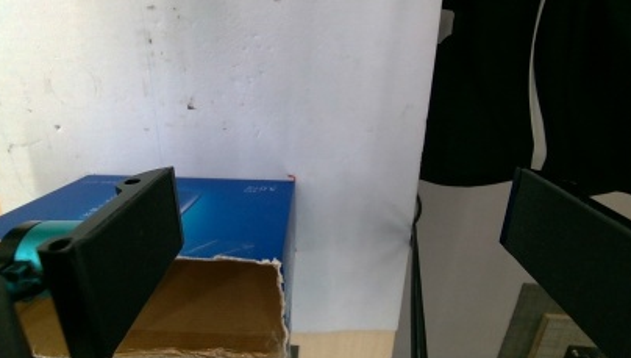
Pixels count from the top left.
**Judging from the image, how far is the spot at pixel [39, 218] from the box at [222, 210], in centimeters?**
15.1 centimetres

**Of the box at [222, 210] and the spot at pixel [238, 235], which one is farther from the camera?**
the box at [222, 210]

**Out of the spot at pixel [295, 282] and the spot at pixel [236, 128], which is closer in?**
the spot at pixel [236, 128]

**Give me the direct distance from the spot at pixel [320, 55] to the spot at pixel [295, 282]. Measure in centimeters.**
27.5 centimetres

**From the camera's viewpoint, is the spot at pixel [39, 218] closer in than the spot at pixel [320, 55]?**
yes

